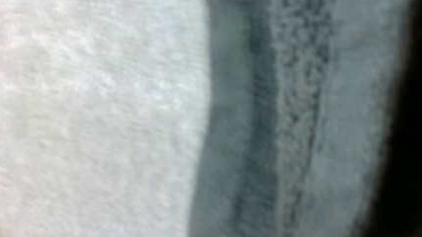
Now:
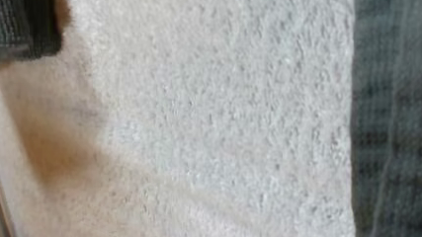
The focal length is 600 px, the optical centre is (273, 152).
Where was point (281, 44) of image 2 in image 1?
[160, 192]
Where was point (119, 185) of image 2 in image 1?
out of view
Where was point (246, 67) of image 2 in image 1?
[133, 209]
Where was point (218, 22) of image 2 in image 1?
[109, 173]
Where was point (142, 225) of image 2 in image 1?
out of view
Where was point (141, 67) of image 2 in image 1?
[41, 207]
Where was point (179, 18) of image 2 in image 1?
[75, 168]
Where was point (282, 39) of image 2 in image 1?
[161, 187]
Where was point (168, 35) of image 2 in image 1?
[65, 181]
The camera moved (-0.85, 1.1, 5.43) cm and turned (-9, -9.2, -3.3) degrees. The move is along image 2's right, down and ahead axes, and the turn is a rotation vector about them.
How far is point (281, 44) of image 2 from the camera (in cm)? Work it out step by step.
Match in image 1: (160, 192)
Lens distortion: small
Corrected for the turn = (160, 192) rotated by (9, 9.2, 3.3) degrees = (258, 94)
Shift in y = 94 - 44 = 50 px
Pixels from centre = 94 - 152 = -58 px
Depth = (focal length * move down - pixels from centre * move ahead) / shift = (600 * 1.1 - (-58) * 5.43) / 50 = (660 - (-314.94)) / 50 = 974.94 / 50 = 19.5 cm
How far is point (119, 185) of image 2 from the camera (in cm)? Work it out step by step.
Match in image 1: out of view, so can't triangulate
Depth by eye: about 33.5 cm
